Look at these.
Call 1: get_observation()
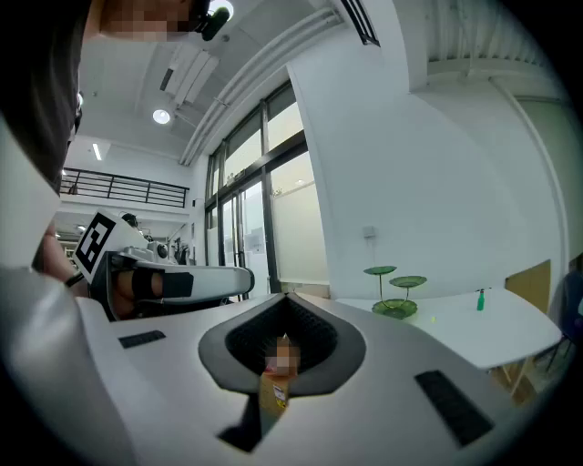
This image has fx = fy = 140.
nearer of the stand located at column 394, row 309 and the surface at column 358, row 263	the stand located at column 394, row 309
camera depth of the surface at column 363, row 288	1.0 metres
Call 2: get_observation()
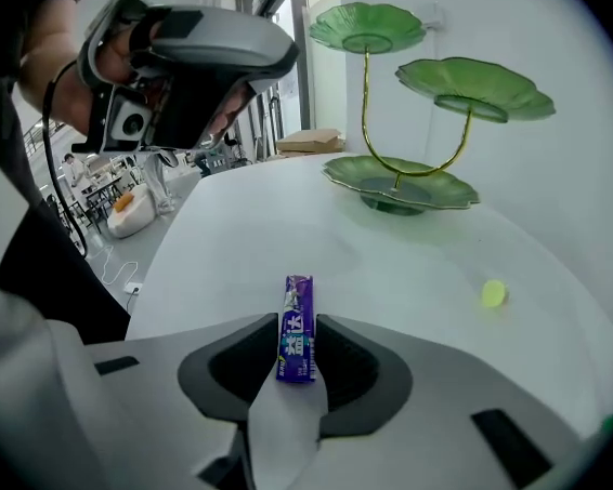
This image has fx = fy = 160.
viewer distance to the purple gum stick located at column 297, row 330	0.1 metres
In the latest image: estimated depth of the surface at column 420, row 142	0.4 metres
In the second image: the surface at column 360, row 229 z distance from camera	0.2 metres
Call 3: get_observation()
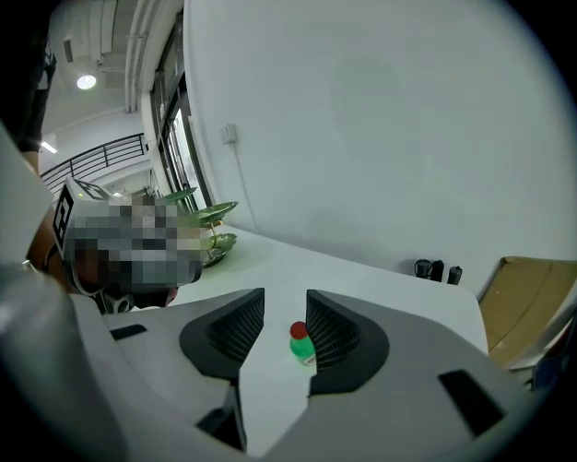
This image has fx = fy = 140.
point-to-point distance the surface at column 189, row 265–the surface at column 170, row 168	3.8 metres
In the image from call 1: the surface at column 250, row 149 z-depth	2.7 metres
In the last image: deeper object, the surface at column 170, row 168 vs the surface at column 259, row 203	the surface at column 170, row 168
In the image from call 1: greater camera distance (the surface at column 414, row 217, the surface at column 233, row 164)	the surface at column 233, row 164
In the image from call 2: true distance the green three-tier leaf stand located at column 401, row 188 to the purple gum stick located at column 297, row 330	0.3 metres
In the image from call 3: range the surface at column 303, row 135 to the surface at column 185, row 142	2.2 metres
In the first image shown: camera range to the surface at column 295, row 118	1.9 metres
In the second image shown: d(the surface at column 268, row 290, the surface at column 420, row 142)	0.6 metres
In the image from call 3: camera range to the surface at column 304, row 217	0.6 metres
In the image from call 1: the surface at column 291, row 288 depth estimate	1.8 metres
